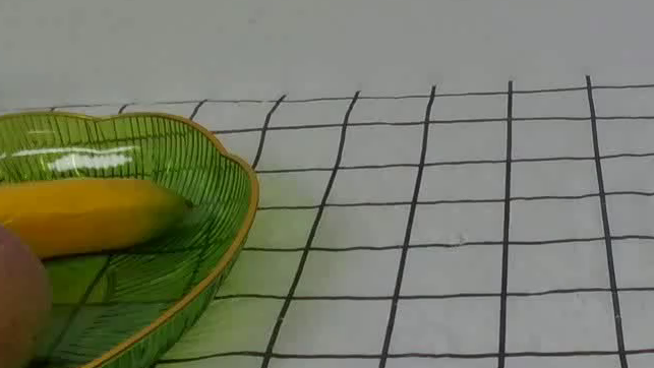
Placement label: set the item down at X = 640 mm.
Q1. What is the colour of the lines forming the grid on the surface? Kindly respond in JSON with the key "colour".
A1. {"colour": "black"}

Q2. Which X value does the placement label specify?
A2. The placement label specifies an X value of 640 mm.

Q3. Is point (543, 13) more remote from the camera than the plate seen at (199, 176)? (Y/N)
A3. Y

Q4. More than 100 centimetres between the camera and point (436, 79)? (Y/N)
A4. N

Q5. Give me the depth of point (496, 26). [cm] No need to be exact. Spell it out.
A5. fifty-seven centimetres

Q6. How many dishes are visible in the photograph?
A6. One dish

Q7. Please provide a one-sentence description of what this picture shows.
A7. A translucent green dish with a gold-coloured rim holds an elongated yellow item, with a rounded brownish-pink object at the left edge, on a white surface marked with a dark grid.

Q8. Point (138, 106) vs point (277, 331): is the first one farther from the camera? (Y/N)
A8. Y

